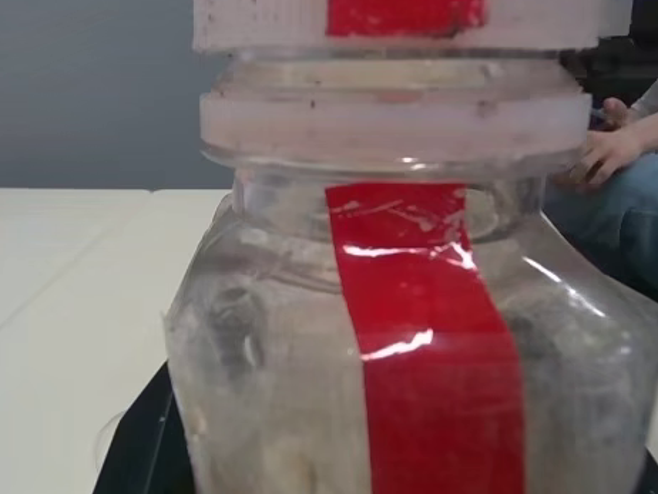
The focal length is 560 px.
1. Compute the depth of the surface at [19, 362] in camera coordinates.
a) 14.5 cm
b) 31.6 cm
b
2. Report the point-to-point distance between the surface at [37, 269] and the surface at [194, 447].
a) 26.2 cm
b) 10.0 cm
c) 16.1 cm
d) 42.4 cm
d
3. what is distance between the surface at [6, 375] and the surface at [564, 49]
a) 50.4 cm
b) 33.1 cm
b
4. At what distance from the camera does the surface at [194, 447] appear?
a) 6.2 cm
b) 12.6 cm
a
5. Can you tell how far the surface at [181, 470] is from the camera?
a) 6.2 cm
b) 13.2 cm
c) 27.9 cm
a
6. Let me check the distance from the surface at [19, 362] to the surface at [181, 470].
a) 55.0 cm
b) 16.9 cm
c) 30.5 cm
c
